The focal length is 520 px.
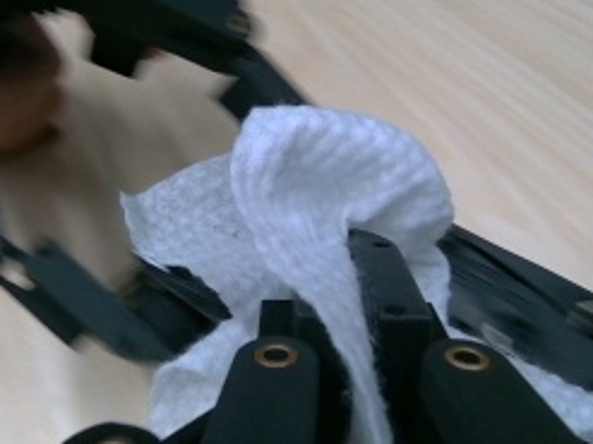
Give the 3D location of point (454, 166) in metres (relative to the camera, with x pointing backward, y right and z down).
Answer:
(-0.186, 0.056, -0.019)

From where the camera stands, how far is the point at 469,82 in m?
0.212

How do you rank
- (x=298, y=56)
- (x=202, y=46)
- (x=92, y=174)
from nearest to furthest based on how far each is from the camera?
(x=202, y=46), (x=92, y=174), (x=298, y=56)

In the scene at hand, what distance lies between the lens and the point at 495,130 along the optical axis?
194mm

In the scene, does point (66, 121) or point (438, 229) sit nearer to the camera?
point (438, 229)

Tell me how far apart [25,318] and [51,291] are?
6.6 cm

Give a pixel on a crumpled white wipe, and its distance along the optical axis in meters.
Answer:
[318,186], 0.094 meters

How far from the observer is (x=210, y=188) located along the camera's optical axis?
4.26 inches

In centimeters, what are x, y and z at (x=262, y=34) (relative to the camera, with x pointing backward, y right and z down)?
(-24.4, -1.6, -8.7)

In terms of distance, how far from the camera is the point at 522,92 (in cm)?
20.6

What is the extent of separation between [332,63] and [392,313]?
0.563ft

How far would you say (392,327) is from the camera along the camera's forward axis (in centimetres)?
7.3

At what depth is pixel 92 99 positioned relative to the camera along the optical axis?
22.7 cm

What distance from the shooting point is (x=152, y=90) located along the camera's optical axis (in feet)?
0.745

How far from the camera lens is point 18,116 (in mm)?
171

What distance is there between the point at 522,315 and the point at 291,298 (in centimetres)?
4.3

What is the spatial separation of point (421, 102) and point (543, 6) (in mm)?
86

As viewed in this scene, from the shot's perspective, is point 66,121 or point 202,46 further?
point 66,121
